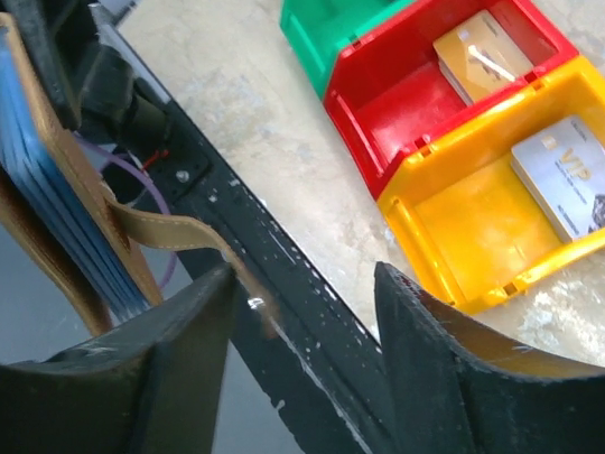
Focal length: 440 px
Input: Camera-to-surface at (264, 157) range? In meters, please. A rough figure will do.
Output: approx. 0.48 m
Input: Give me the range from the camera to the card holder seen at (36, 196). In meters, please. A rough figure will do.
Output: approx. 0.12 m
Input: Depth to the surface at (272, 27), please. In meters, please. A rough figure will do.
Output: approx. 0.52 m
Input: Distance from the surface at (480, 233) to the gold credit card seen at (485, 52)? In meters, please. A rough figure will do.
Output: approx. 0.16 m
